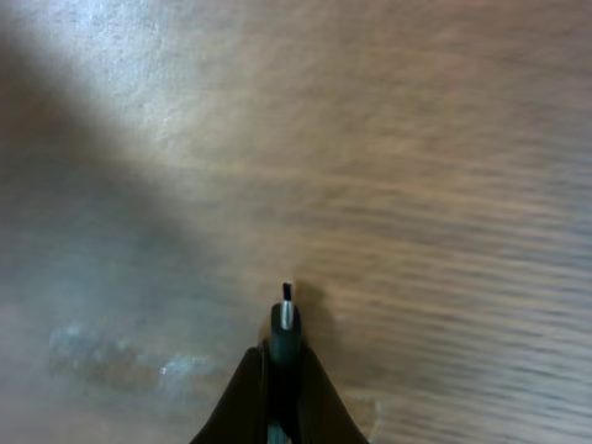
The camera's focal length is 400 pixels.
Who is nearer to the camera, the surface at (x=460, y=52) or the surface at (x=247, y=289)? The surface at (x=460, y=52) is the nearer one.
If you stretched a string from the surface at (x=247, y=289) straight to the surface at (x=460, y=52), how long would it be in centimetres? Straight line: 6.4 centimeters.
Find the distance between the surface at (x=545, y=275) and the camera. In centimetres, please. Somewhere near 8.2 centimeters.
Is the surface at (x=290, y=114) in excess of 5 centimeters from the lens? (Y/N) Y
